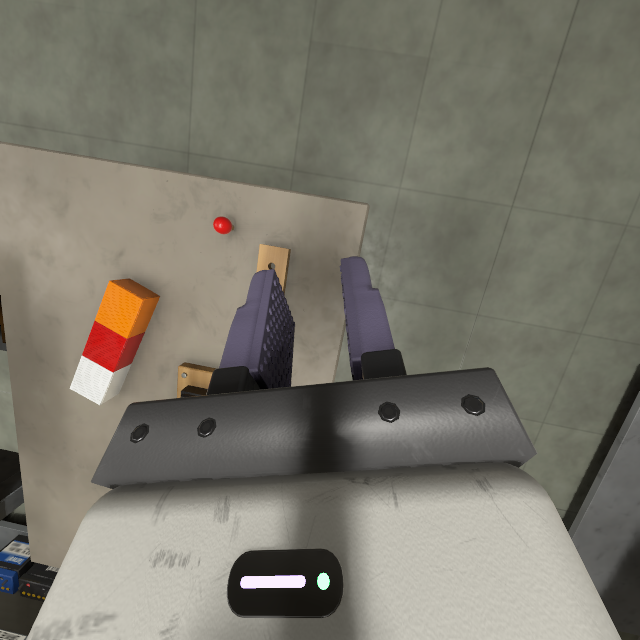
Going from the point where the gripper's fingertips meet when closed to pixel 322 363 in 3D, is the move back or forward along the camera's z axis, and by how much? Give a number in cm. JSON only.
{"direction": "forward", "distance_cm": 33.6}

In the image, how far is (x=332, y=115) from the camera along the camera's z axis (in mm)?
1079

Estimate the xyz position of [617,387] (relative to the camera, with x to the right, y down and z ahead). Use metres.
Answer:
(1.335, 0.303, 1.227)

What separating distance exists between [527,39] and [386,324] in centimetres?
151.6

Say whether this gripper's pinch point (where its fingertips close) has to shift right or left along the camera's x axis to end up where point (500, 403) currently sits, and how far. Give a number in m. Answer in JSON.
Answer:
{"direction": "right", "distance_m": 0.041}

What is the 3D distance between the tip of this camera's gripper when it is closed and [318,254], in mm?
309

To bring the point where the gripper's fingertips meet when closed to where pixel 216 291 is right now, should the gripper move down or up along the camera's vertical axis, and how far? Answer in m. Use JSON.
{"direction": "up", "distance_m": 0.035}

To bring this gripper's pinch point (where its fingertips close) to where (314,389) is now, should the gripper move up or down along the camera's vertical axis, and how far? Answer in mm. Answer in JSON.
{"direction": "down", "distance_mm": 29}

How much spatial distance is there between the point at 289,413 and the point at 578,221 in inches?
59.70

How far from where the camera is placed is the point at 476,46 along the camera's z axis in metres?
0.990

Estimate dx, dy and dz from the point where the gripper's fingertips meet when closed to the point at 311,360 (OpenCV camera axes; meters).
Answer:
(-0.012, 0.081, 0.337)

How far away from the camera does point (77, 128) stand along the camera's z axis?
1173 millimetres

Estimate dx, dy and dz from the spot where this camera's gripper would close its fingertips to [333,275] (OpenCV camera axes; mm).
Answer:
(24, -58, 301)

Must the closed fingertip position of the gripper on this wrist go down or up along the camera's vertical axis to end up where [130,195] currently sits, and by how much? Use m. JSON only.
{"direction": "up", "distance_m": 0.184}

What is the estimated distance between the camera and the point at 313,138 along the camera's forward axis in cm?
110.3

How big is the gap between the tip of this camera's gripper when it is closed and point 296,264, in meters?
0.313

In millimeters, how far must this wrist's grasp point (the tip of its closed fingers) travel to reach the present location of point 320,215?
317

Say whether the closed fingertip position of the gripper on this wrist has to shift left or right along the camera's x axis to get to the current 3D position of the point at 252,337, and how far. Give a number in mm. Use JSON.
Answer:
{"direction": "left", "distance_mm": 20}

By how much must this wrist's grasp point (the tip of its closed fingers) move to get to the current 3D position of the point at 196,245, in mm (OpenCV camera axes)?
(-196, -108, 308)

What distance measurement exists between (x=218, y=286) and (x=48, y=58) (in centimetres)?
154.0
